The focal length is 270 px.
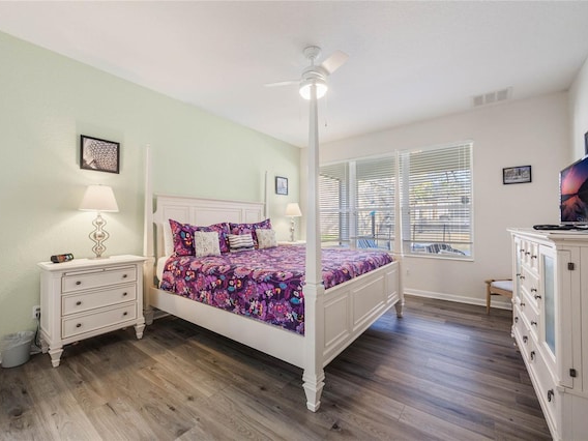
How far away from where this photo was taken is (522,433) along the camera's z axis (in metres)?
1.50

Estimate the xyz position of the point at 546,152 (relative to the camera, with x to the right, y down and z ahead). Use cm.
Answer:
(300, -81, 333)

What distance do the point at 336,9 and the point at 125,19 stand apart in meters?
1.57

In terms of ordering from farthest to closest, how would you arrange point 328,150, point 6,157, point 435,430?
point 328,150 → point 6,157 → point 435,430

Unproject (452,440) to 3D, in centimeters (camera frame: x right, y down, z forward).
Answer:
(83, 115, 144)

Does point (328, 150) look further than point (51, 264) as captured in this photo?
Yes

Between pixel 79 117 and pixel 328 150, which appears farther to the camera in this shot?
pixel 328 150

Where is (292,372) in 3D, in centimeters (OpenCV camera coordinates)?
(-2, 117, 206)

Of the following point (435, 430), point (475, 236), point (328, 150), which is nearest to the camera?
point (435, 430)

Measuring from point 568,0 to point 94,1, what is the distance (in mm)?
3246

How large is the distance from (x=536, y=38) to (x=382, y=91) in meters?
1.30

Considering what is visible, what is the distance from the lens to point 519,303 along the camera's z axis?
2.32 meters

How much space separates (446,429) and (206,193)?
339 cm

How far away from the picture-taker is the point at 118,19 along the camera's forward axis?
195 centimetres

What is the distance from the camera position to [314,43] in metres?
2.28

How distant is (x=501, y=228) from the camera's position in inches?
142

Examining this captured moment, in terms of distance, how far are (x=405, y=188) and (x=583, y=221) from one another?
8.82ft

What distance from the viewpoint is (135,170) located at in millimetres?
2958

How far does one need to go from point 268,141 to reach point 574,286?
4.26 m

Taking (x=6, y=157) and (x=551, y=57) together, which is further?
(x=551, y=57)

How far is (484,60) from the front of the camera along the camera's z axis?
2.56m

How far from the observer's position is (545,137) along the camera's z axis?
334 centimetres

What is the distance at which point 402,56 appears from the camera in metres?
2.47
